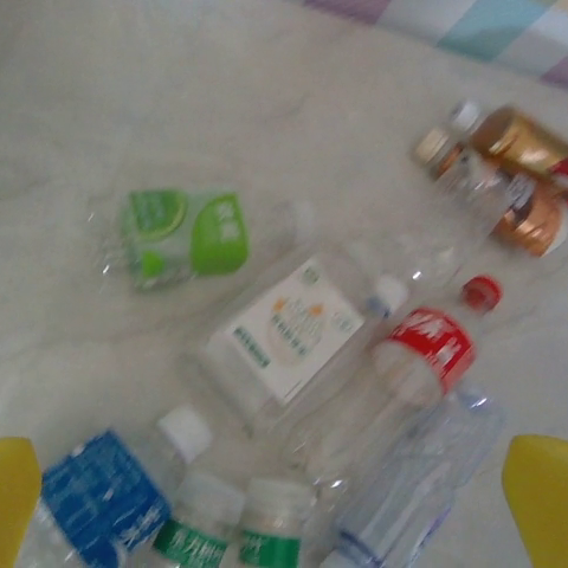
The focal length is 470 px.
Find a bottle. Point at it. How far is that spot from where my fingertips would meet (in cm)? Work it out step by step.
Where the fingertips would meet: pixel (270, 461), depth ≈ 9.3 cm
Bottle: pixel (109, 491), depth ≈ 23.0 cm
Ahead = object depth - fingertip depth = 23.0 - 9.3 = 13.7 cm
Right of the fingertips ≈ -7.9 cm
Down from the fingertips ≈ 6.8 cm
Straight-line distance = sqrt(ahead^2 + right^2 + down^2) = sqrt(13.7^2 + (-7.9)^2 + 6.8^2) = 17.2 cm
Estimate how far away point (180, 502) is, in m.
0.265
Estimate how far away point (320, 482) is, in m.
0.336
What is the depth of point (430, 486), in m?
0.314
